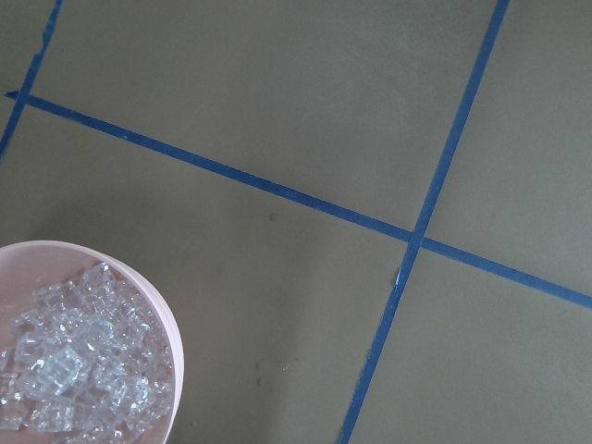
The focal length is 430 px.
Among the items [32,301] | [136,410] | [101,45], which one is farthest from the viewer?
[101,45]

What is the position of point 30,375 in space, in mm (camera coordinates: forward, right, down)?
(352, -220, 128)

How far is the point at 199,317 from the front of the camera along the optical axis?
0.397 meters

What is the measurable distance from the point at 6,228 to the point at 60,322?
13.0cm

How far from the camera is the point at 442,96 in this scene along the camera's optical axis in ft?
1.289

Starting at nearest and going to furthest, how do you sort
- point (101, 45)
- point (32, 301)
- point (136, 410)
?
point (136, 410), point (32, 301), point (101, 45)

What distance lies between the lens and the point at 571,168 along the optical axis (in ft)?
1.256

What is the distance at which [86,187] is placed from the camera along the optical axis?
1.344 feet

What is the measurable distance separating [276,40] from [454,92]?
0.173 meters

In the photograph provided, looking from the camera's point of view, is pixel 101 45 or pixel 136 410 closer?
pixel 136 410

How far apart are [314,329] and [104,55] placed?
1.086 ft

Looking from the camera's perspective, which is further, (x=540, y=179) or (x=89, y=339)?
(x=540, y=179)

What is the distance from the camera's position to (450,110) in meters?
0.392

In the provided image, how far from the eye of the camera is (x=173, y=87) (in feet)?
1.343

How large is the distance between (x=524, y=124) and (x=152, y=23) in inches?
14.29

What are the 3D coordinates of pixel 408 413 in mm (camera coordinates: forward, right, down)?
(382, 99, 172)

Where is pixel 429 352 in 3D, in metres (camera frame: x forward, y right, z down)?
(0.383, 0.119, 0.119)

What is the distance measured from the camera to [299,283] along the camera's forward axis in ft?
1.289

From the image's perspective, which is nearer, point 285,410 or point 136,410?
point 136,410

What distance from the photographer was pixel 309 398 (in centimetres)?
38.8

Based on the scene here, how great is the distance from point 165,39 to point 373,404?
0.394m

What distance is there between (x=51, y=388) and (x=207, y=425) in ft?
0.447

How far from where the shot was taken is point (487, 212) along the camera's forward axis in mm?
386
